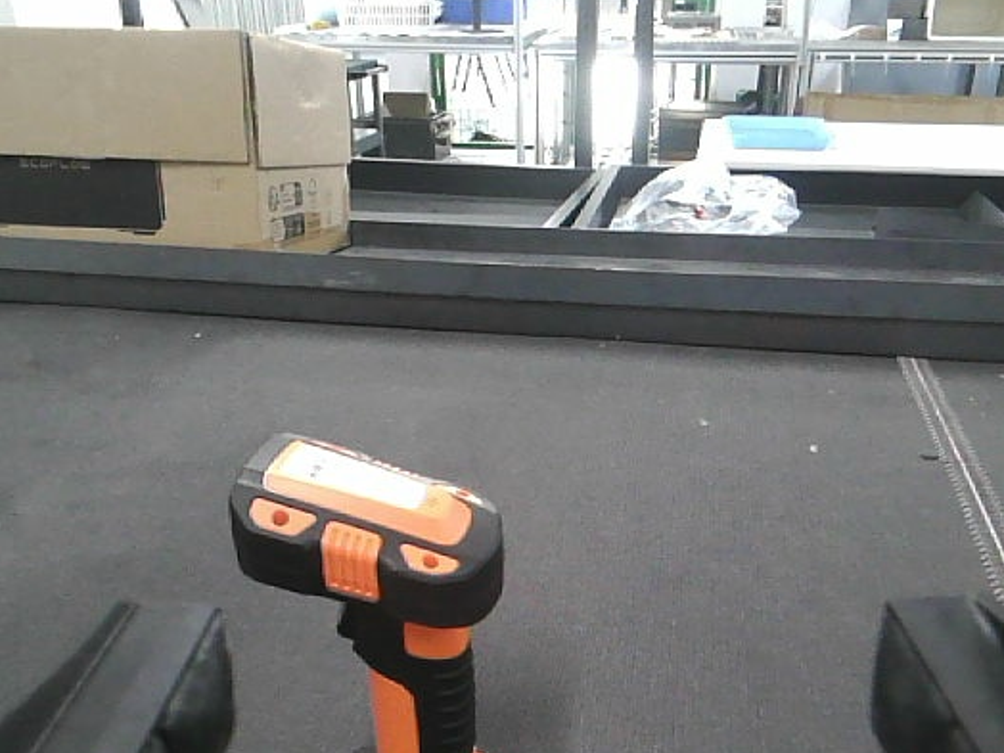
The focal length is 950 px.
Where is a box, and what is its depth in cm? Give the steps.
Position in the image: (125, 136)
Edge pixels: (138, 242), (146, 31)
Size in pixels = √((146 − 138)² + (242 − 31)²) = 211 px
Actual size ≈ 21.3 cm
Distance = focal length × actual size ÷ size in pixels = 950 × 21.3 ÷ 211 = 95.9 cm
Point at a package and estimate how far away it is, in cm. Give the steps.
Position in the image: (696, 198)
Edge pixels: (638, 194), (795, 199)
Size in pixels = √((795 − 638)² + (199 − 194)²) = 157 px
Actual size ≈ 25.7 cm
Distance = focal length × actual size ÷ size in pixels = 950 × 25.7 ÷ 157 = 155.5 cm
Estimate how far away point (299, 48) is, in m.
1.050
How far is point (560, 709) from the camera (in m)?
0.500
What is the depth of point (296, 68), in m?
1.044
